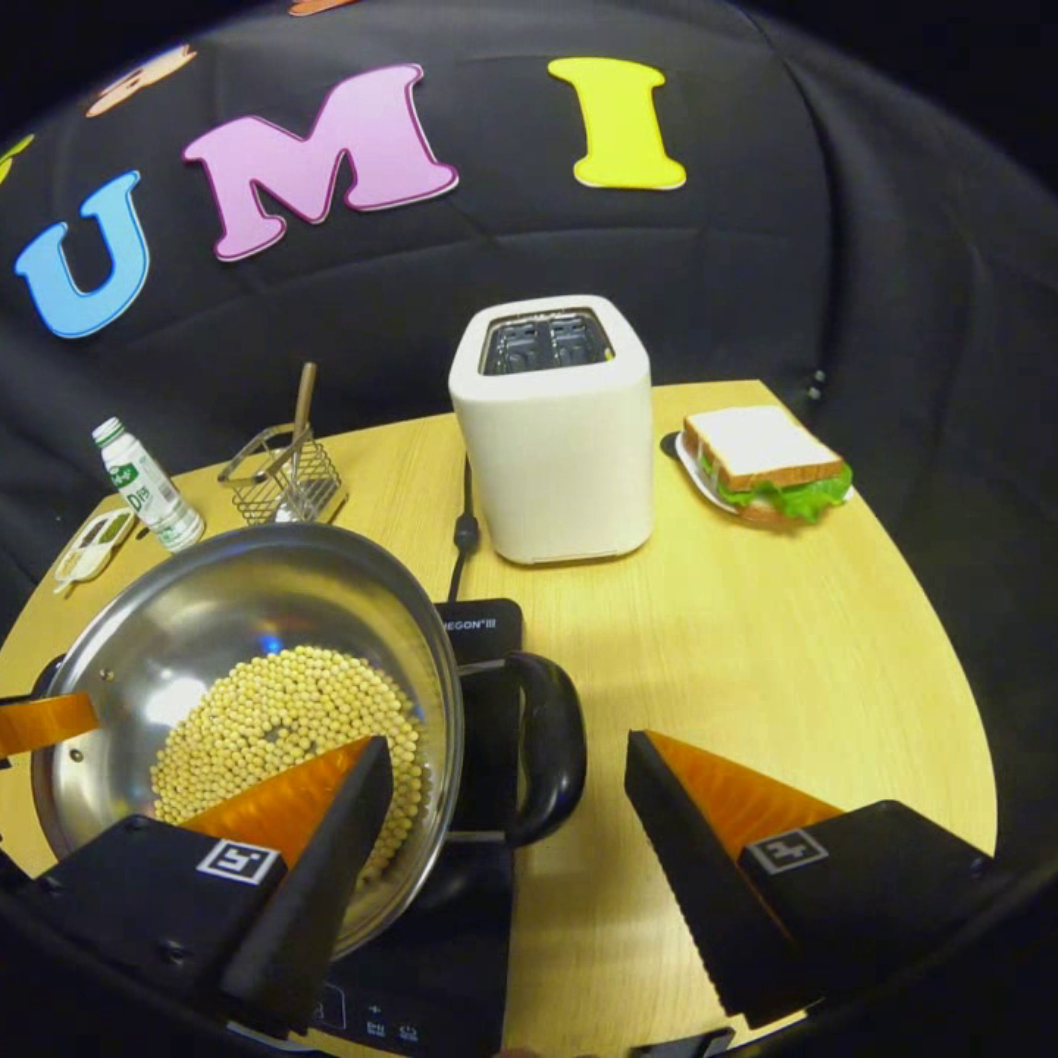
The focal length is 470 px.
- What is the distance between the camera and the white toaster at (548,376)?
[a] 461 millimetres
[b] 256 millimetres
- b
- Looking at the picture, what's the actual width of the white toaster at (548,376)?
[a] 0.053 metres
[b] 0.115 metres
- b
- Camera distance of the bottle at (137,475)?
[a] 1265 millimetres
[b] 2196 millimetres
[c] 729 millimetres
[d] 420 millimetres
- d
